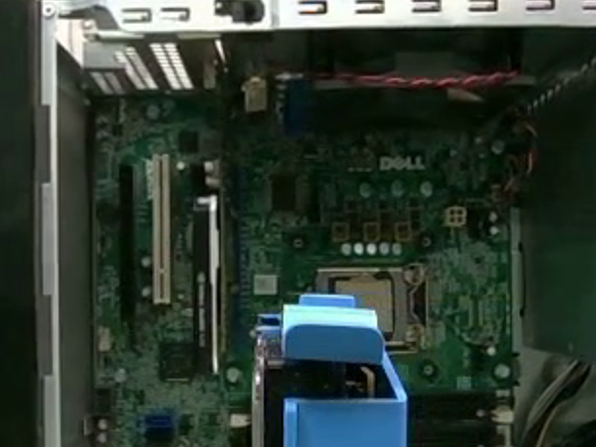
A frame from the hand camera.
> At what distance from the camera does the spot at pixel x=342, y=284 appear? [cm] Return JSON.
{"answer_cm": 44.6}
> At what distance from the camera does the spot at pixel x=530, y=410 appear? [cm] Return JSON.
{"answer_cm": 44.9}
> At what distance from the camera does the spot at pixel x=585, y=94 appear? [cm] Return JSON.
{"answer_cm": 37.0}
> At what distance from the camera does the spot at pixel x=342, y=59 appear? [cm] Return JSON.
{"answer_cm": 32.6}
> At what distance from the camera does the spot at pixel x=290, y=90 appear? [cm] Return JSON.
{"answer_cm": 43.4}
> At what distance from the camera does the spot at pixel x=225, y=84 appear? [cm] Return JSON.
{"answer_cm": 42.9}
